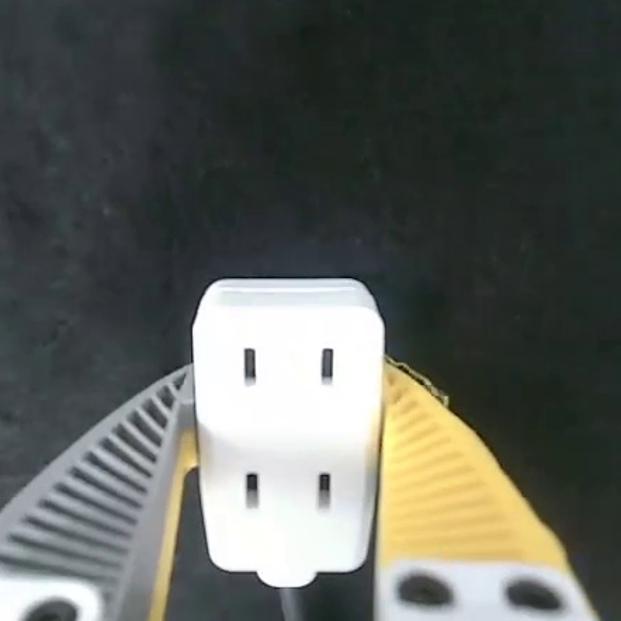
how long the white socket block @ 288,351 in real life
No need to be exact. My estimate is 6 cm.
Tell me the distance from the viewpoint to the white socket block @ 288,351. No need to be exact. 10 cm, roughly.
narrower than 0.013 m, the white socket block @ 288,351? No
